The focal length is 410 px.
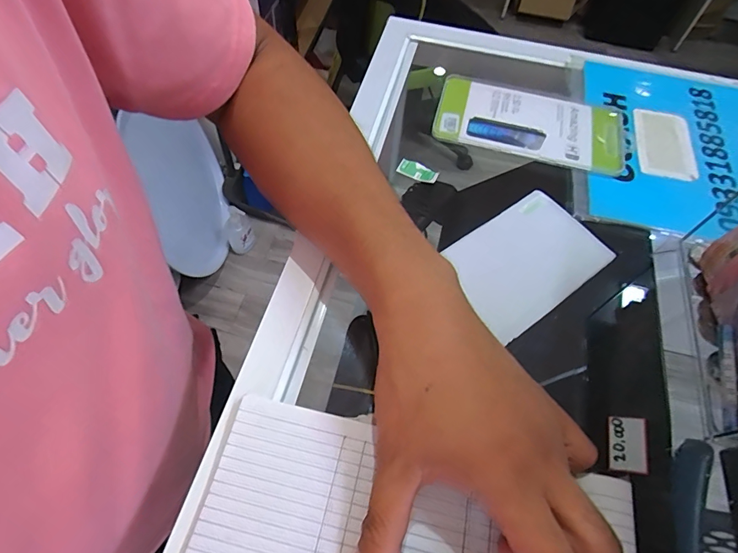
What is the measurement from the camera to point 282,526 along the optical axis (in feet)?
0.697

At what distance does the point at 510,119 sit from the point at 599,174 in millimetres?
93

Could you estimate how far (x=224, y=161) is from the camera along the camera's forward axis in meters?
1.517

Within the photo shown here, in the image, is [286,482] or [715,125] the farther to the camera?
[715,125]

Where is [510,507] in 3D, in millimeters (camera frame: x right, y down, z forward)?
(60, 97, 175)

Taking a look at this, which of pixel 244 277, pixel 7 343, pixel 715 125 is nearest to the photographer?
pixel 7 343

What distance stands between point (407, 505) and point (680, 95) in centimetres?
47.5

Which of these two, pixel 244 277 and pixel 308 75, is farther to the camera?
pixel 244 277

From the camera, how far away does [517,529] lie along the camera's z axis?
175mm

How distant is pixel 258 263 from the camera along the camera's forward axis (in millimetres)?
1508

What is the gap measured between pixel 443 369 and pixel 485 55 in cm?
38.4

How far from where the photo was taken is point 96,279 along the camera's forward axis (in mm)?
196

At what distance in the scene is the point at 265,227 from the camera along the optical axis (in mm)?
1569

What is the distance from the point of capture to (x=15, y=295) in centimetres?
15.9

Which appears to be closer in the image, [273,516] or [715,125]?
[273,516]

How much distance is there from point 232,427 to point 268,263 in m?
1.316

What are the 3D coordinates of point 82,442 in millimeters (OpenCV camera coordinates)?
(-146, 85, 212)

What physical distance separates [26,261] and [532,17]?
8.165 feet

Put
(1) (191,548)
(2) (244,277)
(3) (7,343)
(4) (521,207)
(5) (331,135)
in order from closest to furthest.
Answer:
1. (3) (7,343)
2. (1) (191,548)
3. (5) (331,135)
4. (4) (521,207)
5. (2) (244,277)

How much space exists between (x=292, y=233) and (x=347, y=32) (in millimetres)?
697

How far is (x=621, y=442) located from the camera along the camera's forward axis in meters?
0.309

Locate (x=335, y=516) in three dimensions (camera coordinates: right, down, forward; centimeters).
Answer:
(-1.8, 12.5, 21.6)

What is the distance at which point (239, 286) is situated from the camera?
1467mm
